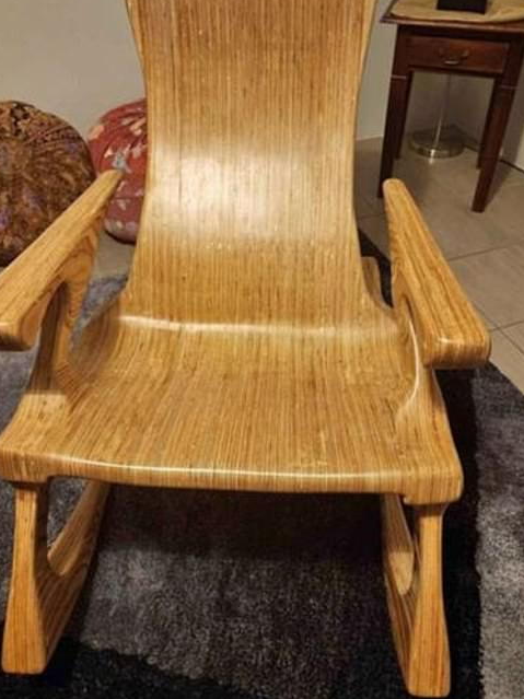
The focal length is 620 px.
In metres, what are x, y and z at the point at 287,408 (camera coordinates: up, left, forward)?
(-0.07, -0.03, 0.80)

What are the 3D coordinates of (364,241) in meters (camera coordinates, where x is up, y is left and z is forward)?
(0.30, -0.28, 1.70)

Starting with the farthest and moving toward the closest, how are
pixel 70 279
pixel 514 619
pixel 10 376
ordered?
pixel 10 376 → pixel 514 619 → pixel 70 279

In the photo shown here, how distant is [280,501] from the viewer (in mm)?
1082

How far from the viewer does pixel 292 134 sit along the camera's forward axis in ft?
3.12

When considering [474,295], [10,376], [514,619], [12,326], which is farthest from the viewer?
[474,295]

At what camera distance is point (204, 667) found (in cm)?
87

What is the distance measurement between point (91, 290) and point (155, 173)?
2.06 feet

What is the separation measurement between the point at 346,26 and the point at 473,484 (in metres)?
0.78

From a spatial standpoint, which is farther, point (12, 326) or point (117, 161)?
point (117, 161)

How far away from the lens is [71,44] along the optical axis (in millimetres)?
1718

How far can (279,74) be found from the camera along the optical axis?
0.92 m

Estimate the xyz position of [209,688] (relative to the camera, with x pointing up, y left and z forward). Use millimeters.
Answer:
(-442, 68, 849)

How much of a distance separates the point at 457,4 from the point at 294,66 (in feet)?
3.00

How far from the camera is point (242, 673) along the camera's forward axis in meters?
0.86

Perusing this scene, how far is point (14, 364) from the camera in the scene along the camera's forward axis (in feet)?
4.32

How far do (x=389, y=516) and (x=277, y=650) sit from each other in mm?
248

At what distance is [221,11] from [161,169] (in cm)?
25

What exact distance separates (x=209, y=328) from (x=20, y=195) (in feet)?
2.63

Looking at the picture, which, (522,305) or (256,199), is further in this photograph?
(522,305)

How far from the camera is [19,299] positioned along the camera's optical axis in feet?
2.13

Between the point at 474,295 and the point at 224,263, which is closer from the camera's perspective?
the point at 224,263

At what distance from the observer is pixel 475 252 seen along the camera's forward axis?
5.55 ft
